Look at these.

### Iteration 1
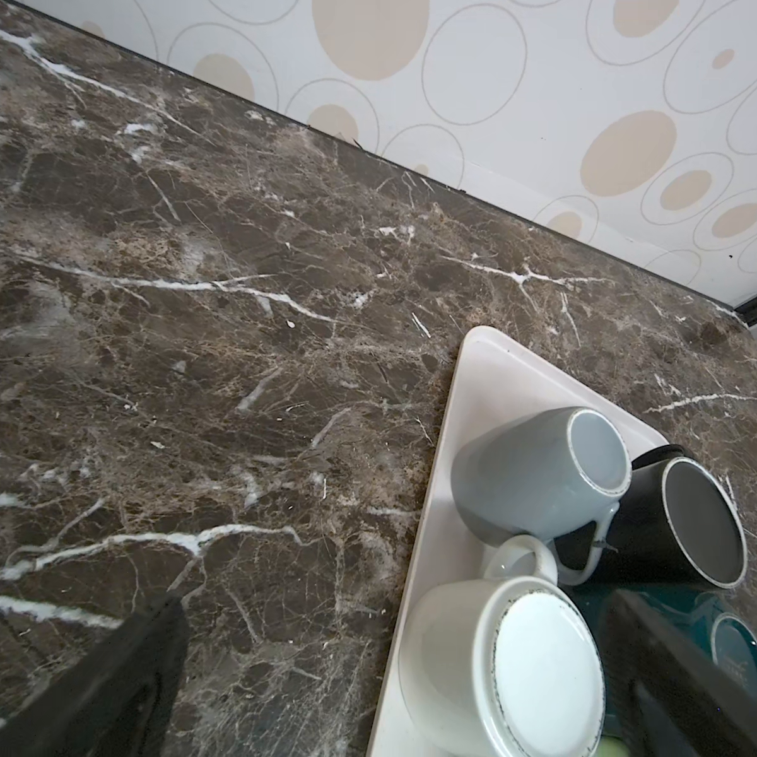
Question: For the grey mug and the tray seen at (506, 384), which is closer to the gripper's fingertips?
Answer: The grey mug


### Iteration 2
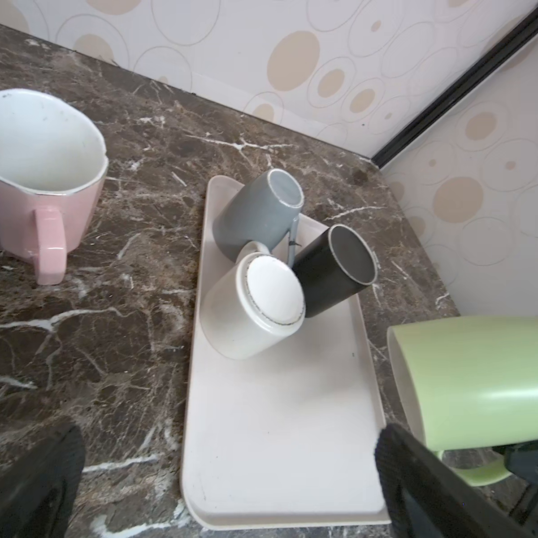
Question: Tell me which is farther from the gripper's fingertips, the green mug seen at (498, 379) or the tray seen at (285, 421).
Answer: The tray

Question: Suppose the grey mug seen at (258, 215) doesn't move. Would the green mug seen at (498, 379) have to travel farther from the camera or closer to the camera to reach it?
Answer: Farther


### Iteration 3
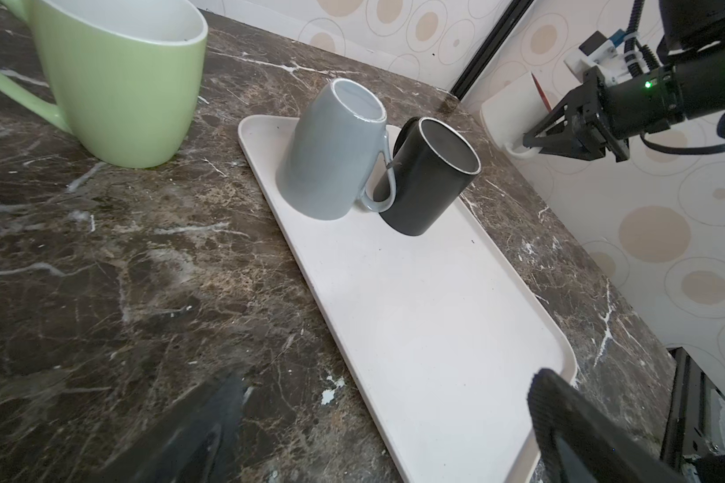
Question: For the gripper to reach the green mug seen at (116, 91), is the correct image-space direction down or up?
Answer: Up

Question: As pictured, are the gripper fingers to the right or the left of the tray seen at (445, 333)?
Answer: Left

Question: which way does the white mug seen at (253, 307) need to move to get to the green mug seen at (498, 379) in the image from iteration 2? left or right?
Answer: Right

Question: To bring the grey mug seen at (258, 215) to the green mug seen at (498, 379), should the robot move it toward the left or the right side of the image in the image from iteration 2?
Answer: Right

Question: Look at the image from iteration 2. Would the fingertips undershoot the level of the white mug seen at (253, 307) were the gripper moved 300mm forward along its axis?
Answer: No

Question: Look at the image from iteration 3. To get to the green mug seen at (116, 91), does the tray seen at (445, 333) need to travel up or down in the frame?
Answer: Up

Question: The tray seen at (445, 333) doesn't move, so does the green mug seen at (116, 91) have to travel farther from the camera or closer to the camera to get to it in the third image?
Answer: Farther

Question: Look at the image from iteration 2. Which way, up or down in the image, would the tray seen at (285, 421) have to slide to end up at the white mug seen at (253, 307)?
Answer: Up

